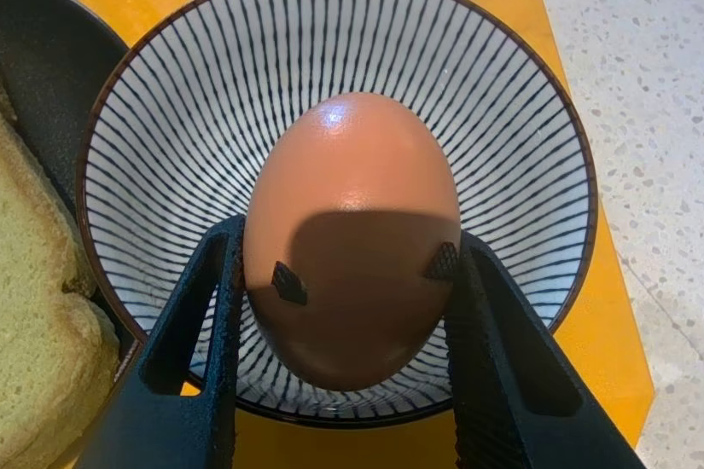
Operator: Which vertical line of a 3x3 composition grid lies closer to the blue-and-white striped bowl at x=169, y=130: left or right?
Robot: left
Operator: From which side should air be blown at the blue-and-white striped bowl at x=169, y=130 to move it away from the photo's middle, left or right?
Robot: right
